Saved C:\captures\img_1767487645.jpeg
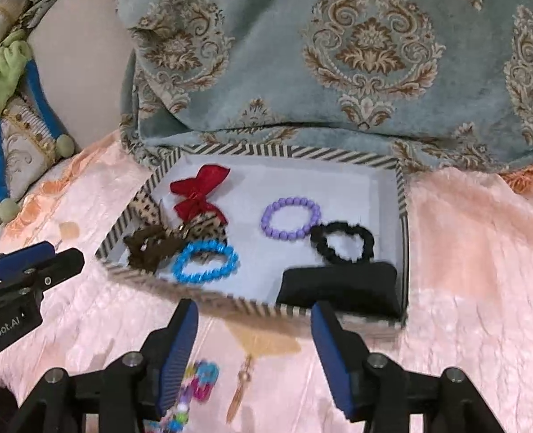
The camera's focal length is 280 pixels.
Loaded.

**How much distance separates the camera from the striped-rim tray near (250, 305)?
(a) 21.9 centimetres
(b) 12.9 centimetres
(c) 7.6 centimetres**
a

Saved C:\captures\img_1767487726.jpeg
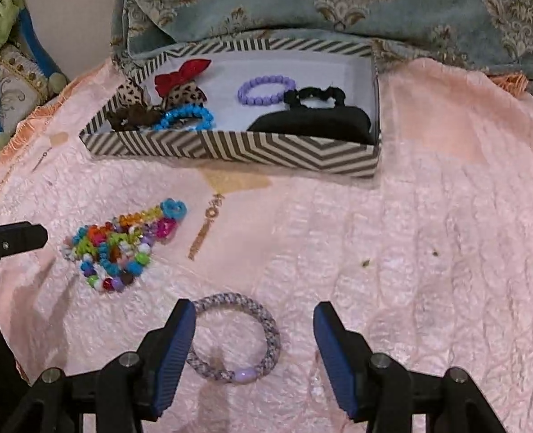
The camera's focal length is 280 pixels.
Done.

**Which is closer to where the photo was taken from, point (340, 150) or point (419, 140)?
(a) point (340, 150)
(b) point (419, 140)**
a

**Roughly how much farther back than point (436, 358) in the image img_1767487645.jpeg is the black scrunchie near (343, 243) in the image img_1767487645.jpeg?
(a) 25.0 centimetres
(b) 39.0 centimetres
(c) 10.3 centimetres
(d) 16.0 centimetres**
c

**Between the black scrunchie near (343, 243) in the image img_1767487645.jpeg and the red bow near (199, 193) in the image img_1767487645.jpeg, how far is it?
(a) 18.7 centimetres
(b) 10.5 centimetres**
a

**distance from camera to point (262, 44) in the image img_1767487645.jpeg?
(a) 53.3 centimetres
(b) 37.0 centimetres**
b

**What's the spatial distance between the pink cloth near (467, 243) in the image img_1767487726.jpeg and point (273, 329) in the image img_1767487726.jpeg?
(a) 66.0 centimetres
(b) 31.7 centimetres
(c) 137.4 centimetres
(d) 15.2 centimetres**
d

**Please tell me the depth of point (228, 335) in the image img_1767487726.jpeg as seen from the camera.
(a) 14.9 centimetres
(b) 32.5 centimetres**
a

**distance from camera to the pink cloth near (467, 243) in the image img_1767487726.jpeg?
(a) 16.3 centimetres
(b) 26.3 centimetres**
a

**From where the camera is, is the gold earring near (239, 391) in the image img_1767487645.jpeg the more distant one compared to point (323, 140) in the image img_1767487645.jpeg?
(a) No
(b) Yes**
a

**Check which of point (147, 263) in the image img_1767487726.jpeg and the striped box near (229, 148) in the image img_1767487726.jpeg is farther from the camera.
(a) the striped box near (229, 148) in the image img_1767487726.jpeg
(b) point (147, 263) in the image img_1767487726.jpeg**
a

